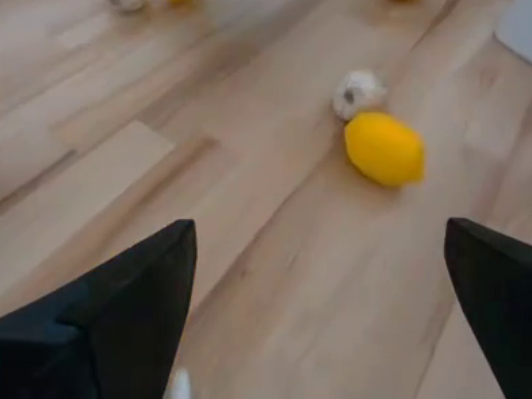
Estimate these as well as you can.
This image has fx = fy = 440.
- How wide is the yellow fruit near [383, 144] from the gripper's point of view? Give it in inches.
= 2.3
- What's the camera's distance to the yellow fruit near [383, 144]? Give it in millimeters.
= 327
